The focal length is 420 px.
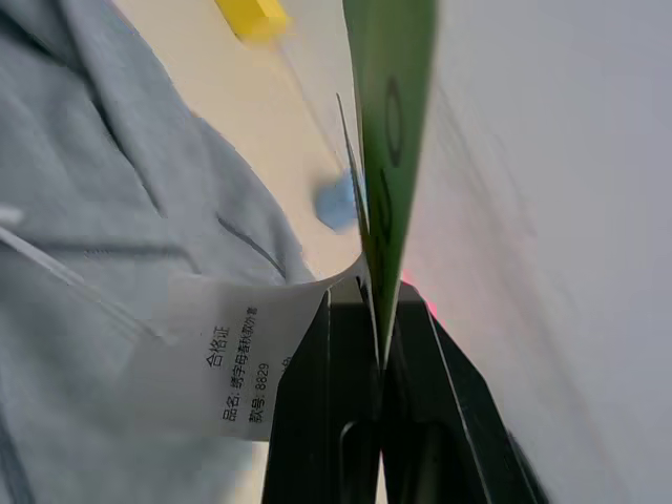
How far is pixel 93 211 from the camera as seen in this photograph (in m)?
0.21

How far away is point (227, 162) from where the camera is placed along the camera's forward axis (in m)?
0.33

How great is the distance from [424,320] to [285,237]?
30.3 cm

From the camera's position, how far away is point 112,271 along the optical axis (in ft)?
0.67

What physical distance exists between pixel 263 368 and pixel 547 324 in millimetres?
604

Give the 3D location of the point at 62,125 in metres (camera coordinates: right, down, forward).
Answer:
(-0.145, -0.068, 0.222)

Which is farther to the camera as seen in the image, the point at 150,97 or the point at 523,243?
the point at 523,243

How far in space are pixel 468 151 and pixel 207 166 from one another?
0.39 meters

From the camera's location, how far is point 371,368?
0.06m

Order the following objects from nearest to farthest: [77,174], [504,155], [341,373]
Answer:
[341,373], [77,174], [504,155]

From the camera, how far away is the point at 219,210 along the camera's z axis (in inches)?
12.56

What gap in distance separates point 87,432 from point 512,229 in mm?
559

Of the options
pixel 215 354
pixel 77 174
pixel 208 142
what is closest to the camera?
pixel 215 354

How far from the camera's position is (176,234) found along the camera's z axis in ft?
0.87

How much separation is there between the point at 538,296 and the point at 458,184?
0.20 metres

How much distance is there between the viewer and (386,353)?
6.7cm

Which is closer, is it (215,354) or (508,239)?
(215,354)

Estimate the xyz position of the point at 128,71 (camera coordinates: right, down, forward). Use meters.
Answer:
(-0.126, -0.112, 0.256)

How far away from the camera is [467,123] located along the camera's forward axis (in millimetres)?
559

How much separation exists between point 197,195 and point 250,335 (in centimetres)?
20.3

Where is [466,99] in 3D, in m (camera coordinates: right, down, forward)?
(0.182, -0.204, 0.550)

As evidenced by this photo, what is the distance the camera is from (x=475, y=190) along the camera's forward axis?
1.917 feet
